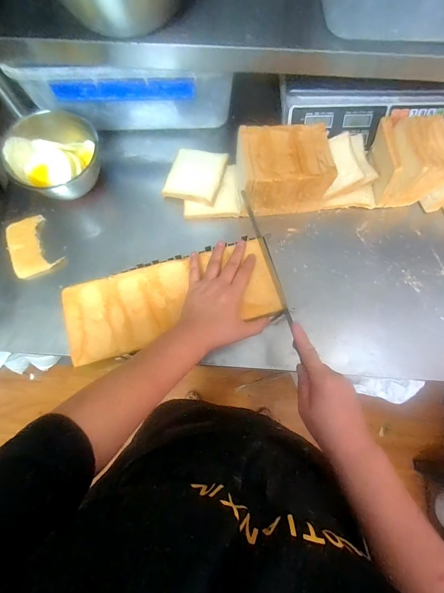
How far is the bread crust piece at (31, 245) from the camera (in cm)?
56.6
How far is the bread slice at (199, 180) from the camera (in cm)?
59.0
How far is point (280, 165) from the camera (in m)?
0.505
